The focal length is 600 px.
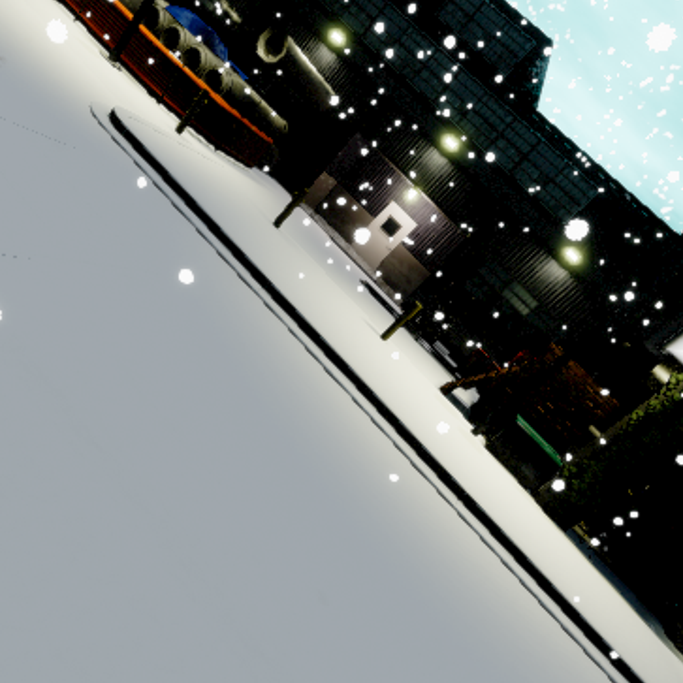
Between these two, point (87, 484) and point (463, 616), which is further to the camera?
point (463, 616)

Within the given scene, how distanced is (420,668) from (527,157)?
69.4 feet

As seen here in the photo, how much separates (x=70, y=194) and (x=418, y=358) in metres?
12.3

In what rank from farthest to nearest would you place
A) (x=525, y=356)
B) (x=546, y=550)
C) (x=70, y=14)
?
1. (x=525, y=356)
2. (x=70, y=14)
3. (x=546, y=550)

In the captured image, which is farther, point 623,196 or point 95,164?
point 623,196

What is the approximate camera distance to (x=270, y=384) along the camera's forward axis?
788 centimetres

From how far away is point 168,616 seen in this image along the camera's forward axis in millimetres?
3475

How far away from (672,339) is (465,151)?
954 cm

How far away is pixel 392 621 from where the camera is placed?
18.3 feet

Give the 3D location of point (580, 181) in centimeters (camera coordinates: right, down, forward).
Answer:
(791, -528, 2305)

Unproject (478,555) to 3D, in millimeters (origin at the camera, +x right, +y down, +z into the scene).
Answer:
(1988, 3217, 9051)

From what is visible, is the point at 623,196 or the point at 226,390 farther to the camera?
the point at 623,196

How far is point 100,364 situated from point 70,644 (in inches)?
109

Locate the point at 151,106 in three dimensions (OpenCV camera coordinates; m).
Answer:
(-5.31, -6.38, 16.77)

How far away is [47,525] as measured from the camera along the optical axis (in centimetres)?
328

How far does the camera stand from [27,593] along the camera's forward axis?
2.82 metres

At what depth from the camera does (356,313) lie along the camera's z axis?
15253 mm

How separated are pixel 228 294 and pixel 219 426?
3.99 m

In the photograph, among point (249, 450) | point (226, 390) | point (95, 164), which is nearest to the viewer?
point (249, 450)

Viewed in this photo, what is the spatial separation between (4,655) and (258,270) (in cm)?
906

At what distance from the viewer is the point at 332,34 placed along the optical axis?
989 inches

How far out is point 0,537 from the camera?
2971mm

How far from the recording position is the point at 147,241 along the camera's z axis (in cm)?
853
